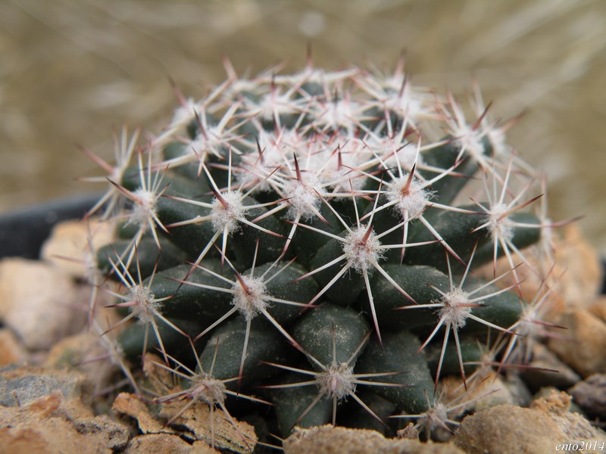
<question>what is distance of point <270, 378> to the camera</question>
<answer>Point <270, 378> sits about 5.7 cm away.</answer>
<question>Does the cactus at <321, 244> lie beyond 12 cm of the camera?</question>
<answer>No.</answer>
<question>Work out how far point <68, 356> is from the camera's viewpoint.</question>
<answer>Its depth is about 6.8 cm.</answer>
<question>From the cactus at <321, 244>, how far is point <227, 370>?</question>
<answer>Somewhere around 1.1 cm.</answer>
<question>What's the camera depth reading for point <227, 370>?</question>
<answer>Somewhere near 5.3 cm.</answer>
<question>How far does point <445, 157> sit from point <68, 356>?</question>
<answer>Estimated: 3.7 cm.</answer>
